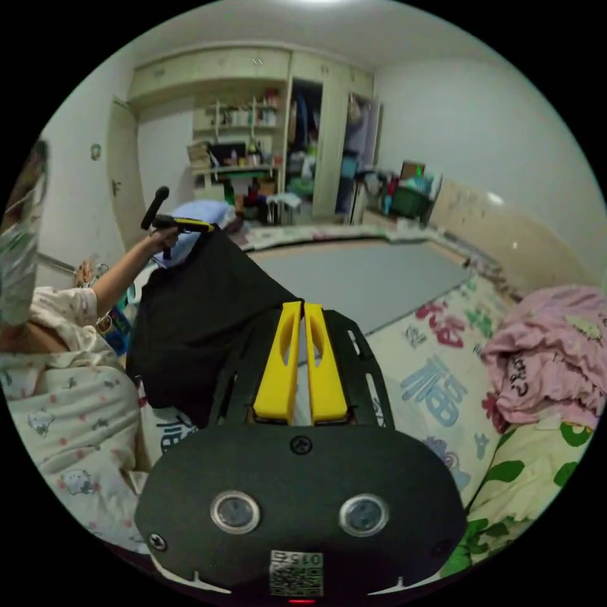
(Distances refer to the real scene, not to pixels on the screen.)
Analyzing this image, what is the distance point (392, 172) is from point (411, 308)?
4210 millimetres

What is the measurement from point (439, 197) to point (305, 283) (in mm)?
3480

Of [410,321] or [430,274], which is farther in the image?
[430,274]

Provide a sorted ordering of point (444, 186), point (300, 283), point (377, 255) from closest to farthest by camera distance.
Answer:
point (300, 283)
point (377, 255)
point (444, 186)

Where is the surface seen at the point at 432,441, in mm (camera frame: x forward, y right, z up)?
(343, 365, -363)

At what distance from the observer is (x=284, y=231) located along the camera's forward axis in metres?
1.495

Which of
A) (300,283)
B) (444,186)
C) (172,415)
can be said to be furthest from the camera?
(444,186)

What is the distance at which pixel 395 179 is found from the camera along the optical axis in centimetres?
266.5

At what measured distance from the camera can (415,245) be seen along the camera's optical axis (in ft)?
5.389

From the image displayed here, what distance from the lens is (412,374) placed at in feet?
1.692

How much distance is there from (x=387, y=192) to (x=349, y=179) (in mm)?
1963

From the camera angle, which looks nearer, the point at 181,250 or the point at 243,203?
the point at 181,250

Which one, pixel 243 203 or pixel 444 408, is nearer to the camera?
pixel 444 408

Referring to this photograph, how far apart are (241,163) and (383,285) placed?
4351 millimetres

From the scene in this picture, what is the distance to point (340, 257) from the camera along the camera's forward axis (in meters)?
1.144

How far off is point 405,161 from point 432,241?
2396 mm

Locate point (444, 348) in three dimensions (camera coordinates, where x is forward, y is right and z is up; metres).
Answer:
(0.598, 0.586, -0.154)

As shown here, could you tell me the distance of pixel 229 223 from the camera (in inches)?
41.04

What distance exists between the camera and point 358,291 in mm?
848

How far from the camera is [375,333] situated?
648 mm

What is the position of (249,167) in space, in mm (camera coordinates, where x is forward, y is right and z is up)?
(3165, -1158, 3164)

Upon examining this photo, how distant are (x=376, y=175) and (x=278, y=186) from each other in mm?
2214

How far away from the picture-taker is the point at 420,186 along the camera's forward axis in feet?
7.659
